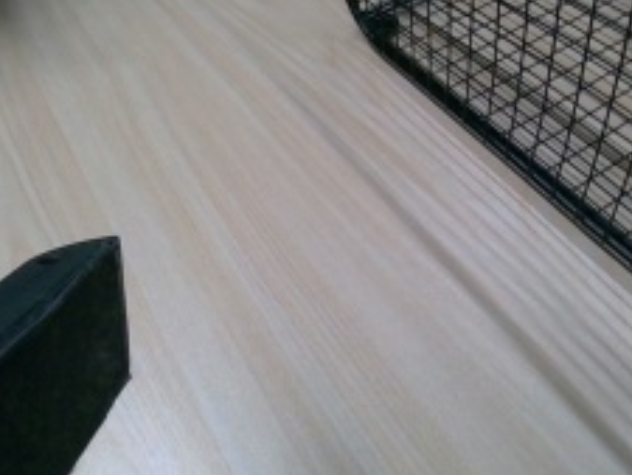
does the table near column 217, row 226 sit further than 550 mm away from the lens
Answer yes or no. (Use none if it's out of view.)
no

In the actual world, the spot at pixel column 26, row 186 is how far from the spot at pixel column 495, row 414?
229 mm

What is the distance between the camera and the spot at pixel column 206, row 473?
192 mm

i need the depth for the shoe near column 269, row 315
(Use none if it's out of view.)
none

